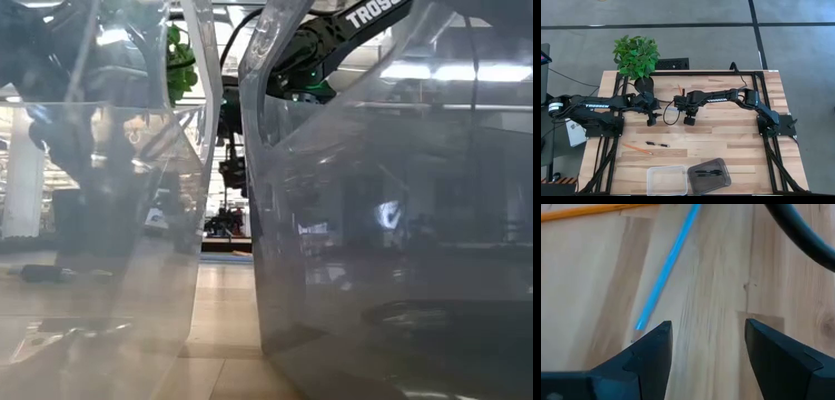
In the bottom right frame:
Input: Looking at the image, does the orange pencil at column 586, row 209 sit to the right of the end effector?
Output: no
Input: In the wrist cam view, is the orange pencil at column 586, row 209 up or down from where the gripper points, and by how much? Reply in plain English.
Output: According to the wrist camera, the orange pencil at column 586, row 209 sits relative to the claw's center line at 6.0 cm up.
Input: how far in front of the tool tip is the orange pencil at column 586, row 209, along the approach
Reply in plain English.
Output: Along where the gripper points, the separation between its tips and the orange pencil at column 586, row 209 is 14.1 cm.
